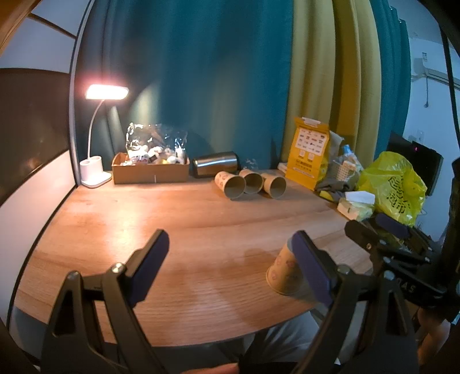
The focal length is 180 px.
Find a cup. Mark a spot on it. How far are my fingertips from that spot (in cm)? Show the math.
Where the fingertips would meet: pixel (229, 232), depth ≈ 13.1 cm
Cup: pixel (254, 181), depth ≈ 57.9 cm
Forward = object depth - fingertip depth = 57.9 - 13.1 = 44.8 cm
Right of the fingertips ≈ 8.4 cm
Down from the fingertips ≈ -5.3 cm
Distance = √(forward² + right² + down²) = √(44.8² + 8.4² + (-5.3)²) = 45.9 cm
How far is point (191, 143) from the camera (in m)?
0.661
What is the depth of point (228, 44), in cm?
49.5
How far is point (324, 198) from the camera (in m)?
0.588
